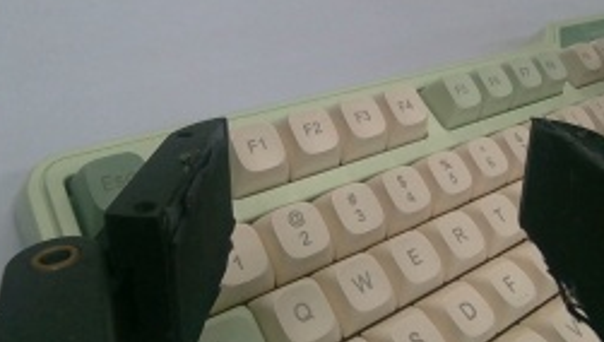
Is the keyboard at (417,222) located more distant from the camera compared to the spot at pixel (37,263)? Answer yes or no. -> Yes.
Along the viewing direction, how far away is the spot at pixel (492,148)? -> Approx. 173mm.
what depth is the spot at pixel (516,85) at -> Approx. 198mm.
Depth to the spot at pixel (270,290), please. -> Approx. 129mm.
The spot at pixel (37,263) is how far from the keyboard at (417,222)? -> Approx. 106mm.
